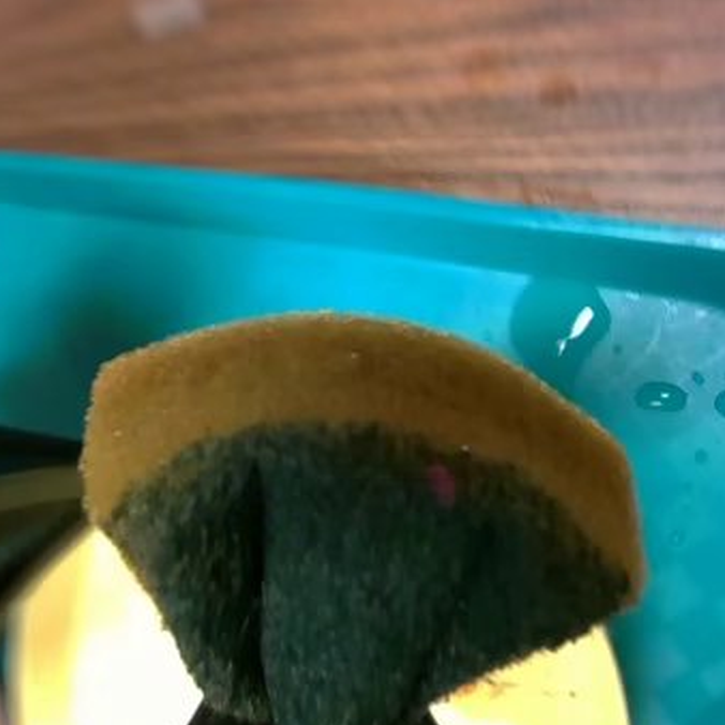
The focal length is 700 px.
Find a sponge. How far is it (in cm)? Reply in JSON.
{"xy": [363, 500], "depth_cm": 7.1}
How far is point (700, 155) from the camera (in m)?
0.177
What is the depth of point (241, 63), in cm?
22.9
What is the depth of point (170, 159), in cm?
23.9
